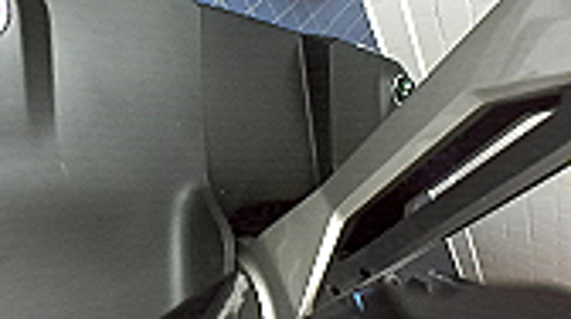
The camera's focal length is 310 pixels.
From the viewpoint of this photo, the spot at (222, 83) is 38.1 centimetres away.
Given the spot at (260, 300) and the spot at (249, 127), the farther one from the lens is the spot at (249, 127).
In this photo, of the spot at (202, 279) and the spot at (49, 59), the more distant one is the spot at (202, 279).
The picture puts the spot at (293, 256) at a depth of 24.5 centimetres.
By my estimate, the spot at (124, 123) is 25.5 centimetres from the camera.
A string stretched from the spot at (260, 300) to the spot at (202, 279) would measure 6.2 centimetres.
